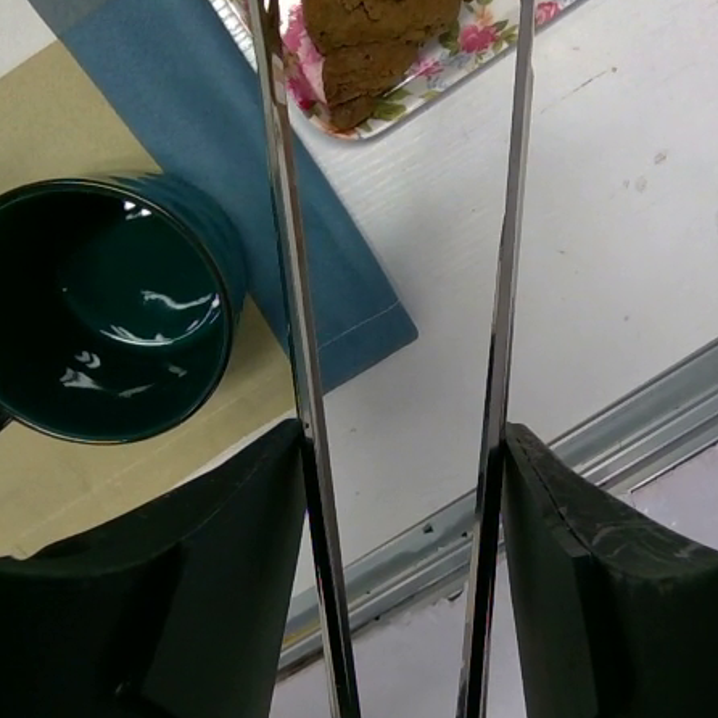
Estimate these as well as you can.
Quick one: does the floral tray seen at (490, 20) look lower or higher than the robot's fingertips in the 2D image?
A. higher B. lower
A.
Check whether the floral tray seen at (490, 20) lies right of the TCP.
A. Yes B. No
A.
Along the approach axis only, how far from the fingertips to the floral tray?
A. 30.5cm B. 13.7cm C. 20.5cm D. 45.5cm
C.
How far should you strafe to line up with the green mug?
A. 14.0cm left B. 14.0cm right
A.
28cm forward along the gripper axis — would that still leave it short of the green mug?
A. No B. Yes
A.
